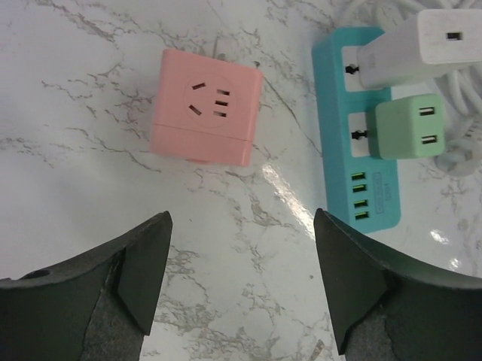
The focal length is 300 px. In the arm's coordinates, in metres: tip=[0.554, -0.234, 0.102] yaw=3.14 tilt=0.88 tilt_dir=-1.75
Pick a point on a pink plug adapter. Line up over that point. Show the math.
Pink plug adapter: pixel (208, 97)
Going straight down, the gripper lands at: (221, 203)
Gap right in the picture ≈ -0.014 m
Gap up in the picture ≈ 0.067 m
Picture right, in the arm's axes = (cos(yaw), sin(yaw)) = (cos(3.14), sin(3.14)) = (-1.000, 0.002)
Picture up, in the arm's axes = (-sin(yaw), cos(yaw)) = (-0.002, -1.000)
Move = gap right × picture right + gap up × picture up = -0.014 × (-1.000, 0.002) + 0.067 × (-0.002, -1.000) = (0.014, -0.067) m
New position = tip + move = (0.554, -0.234) + (0.014, -0.067) = (0.568, -0.301) m
Distance to move = √(0.014² + (-0.067)²) = 0.068 m
Lined up before the move (within 0.02 m)? 0.068 ≥ 0.02, so no
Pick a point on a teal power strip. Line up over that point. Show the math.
Teal power strip: pixel (362, 180)
Going straight down, the gripper lands at: (221, 203)
Gap right in the picture ≈ 0.107 m
Gap up in the picture ≈ 0.017 m
Picture right, in the arm's axes = (cos(yaw), sin(yaw)) = (cos(3.14), sin(3.14)) = (-1.000, 0.002)
Picture up, in the arm's axes = (-sin(yaw), cos(yaw)) = (-0.002, -1.000)
Move = gap right × picture right + gap up × picture up = 0.107 × (-1.000, 0.002) + 0.017 × (-0.002, -1.000) = (-0.107, -0.017) m
New position = tip + move = (0.554, -0.234) + (-0.107, -0.017) = (0.447, -0.251) m
Distance to move = √((-0.107)² + (-0.017)²) = 0.108 m
Lined up before the move (within 0.02 m)? 0.108 ≥ 0.02, so no
